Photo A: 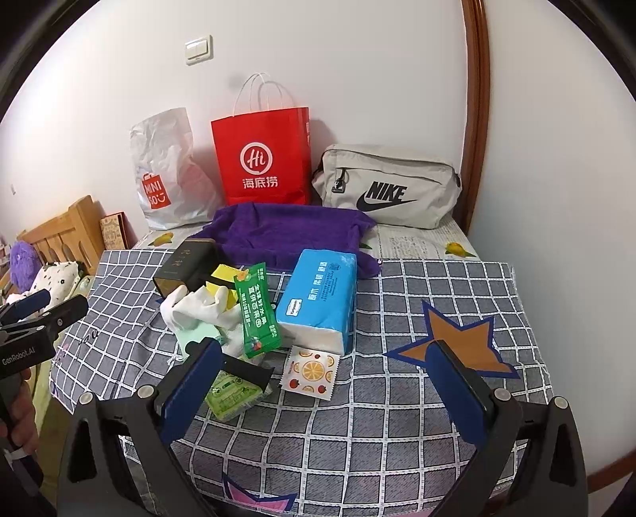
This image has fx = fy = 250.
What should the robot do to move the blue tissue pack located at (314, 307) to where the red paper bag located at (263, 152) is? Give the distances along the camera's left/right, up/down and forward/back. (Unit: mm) left: 133, up: 331 and forward: 235
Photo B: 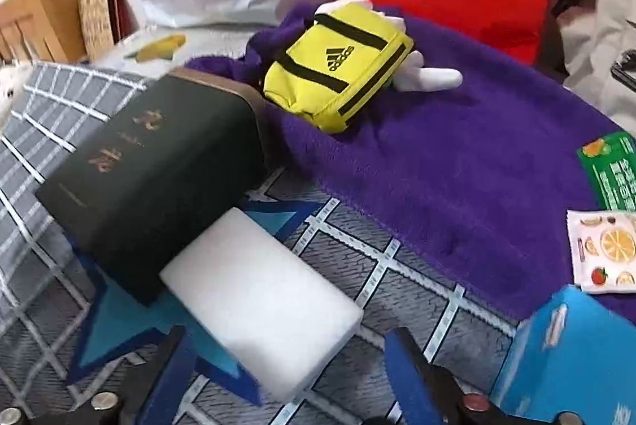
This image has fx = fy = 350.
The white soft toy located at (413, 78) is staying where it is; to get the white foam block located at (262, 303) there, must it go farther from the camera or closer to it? farther
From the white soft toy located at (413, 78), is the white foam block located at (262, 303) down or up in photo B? down
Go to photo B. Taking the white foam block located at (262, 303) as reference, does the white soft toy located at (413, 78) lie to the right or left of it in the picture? right
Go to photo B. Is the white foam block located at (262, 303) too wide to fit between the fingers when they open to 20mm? Yes
